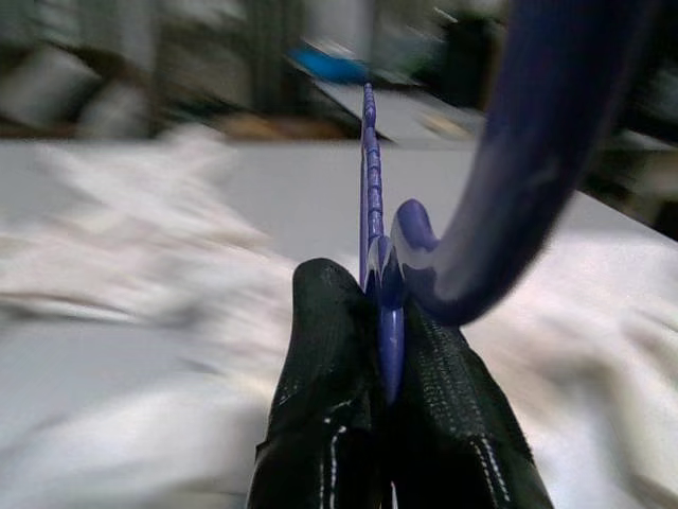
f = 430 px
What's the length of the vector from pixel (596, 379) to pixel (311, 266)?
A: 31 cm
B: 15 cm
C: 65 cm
A
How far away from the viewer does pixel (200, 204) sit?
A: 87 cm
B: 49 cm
B
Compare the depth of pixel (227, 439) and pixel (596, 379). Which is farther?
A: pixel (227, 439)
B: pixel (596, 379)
B
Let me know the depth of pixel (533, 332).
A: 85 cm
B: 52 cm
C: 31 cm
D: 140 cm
C
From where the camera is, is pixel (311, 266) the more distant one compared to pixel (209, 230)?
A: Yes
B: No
B
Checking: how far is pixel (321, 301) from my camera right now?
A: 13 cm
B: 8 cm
B
